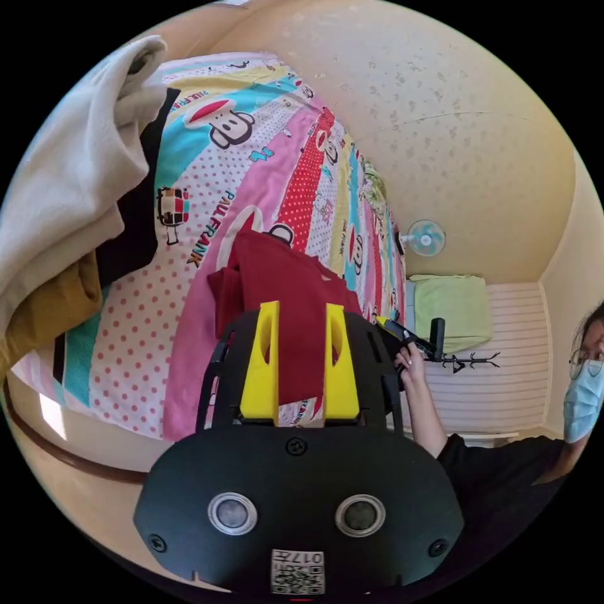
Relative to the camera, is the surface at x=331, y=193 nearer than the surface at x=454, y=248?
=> Yes.
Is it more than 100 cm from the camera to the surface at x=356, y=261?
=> No.
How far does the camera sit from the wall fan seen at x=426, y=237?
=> 128.2 cm.
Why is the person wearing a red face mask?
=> The face mask is actually light blue, not red.
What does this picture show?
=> It shows a fisheye view of a bedroom where a masked person is beside a black and yellow gripper pointed at a dark red garment on a brightly patterned bed.
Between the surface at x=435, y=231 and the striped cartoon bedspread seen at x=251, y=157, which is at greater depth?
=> The surface at x=435, y=231.
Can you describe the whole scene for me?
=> A black gripper with yellow jaws is held over a bed covered in a colorful Paul Frank cartoon print, with a dark red garment lying in front of it. Beige, mustard and black fabric is piled on the left side. On the right, a person in glasses and a light blue mask reaches in, with a small fan and a light green item in the background.
